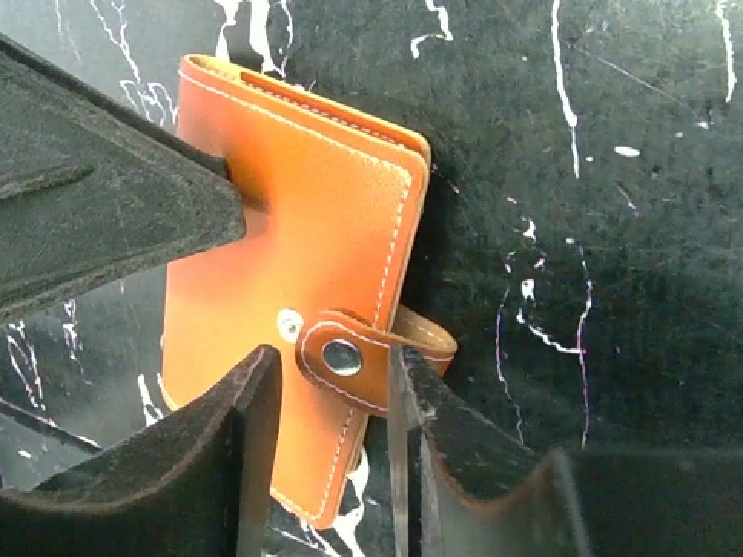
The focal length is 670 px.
- lateral move to align with the card holder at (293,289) (m; use signs: + is right): -0.009
- the card holder depth along approach from fingertips (m): 0.021
